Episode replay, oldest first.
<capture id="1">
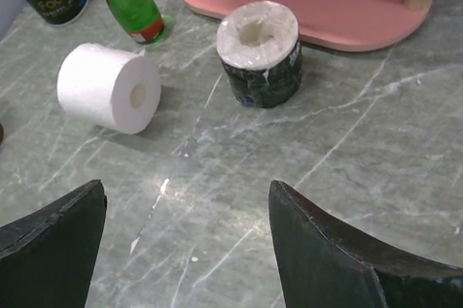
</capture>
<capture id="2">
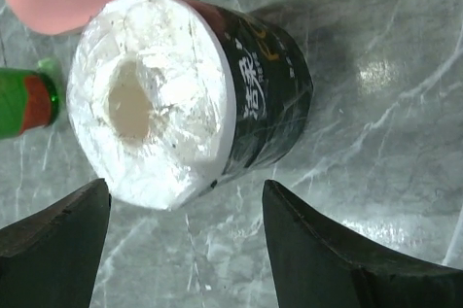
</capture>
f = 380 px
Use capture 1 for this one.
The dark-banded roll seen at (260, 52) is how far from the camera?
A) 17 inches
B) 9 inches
A

